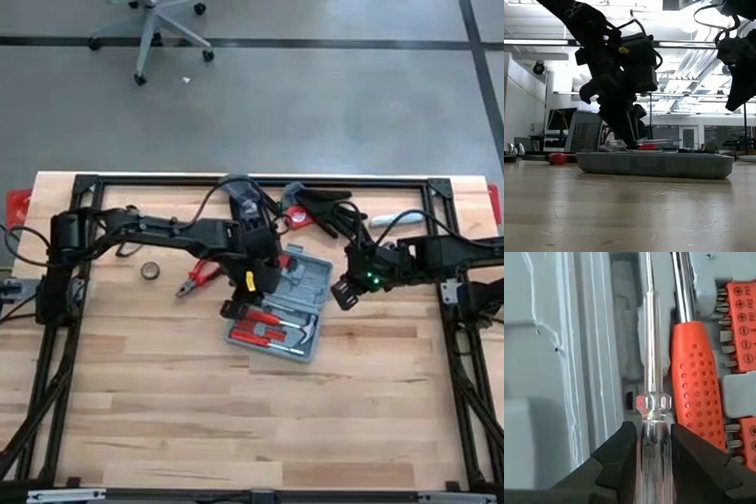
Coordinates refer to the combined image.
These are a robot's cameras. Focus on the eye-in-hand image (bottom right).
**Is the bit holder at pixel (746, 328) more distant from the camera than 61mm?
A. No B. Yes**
B

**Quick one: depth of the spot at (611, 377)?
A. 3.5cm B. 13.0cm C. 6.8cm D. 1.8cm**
B

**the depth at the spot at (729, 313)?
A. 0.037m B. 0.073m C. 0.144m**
C

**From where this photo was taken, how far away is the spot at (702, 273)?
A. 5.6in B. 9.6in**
A

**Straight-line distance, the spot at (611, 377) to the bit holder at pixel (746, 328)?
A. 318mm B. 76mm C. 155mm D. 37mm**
B

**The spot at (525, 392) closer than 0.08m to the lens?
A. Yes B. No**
B

